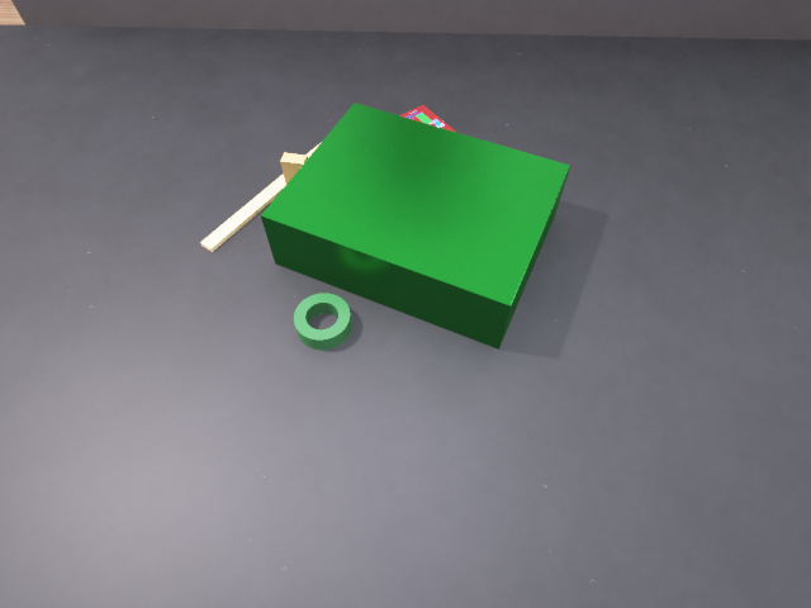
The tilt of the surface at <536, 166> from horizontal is 0°.
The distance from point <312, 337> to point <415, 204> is 16.4 cm.
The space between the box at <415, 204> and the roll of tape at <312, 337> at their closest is 2.0 cm.
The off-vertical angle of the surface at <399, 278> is 0°.
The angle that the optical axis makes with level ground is 55°.
